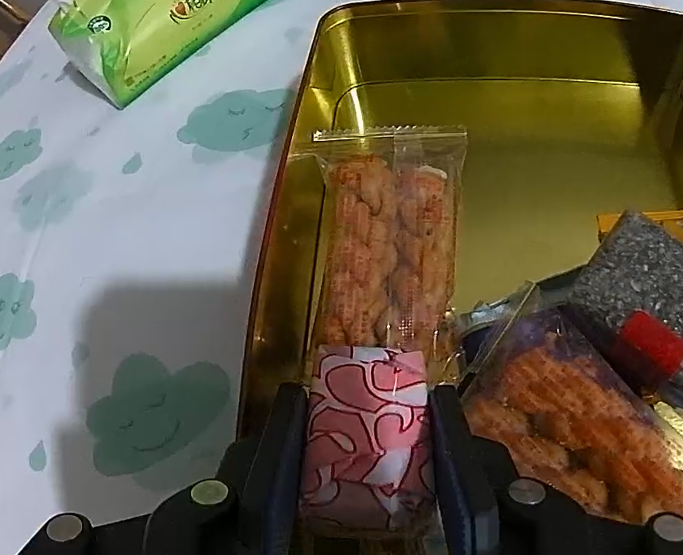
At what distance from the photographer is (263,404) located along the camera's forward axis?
124 mm

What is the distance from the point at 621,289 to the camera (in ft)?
0.372

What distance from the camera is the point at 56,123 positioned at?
27.4cm

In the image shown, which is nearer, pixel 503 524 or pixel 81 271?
pixel 503 524

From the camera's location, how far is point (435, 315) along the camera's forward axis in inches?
5.81

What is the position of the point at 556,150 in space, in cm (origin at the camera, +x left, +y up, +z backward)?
(-9.0, 5.4, -18.7)

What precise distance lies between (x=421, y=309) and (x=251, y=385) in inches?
2.27

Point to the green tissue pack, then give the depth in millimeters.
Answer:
(169, 5), 237 millimeters

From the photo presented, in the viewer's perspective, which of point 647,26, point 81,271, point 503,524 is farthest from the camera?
point 81,271

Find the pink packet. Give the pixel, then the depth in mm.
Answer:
[364,435], 108 mm

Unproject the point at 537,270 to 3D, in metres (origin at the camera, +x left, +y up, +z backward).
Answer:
(-0.070, 0.003, -0.167)

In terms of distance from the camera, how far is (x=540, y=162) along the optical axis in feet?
0.611

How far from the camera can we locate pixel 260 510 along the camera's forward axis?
7.5 centimetres

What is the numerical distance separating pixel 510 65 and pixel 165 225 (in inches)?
6.76

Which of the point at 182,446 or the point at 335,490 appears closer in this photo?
the point at 335,490

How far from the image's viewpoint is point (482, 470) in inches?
3.23

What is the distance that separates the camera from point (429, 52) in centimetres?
19.6

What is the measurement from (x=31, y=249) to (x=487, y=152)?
0.764ft

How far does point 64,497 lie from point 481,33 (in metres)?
0.259
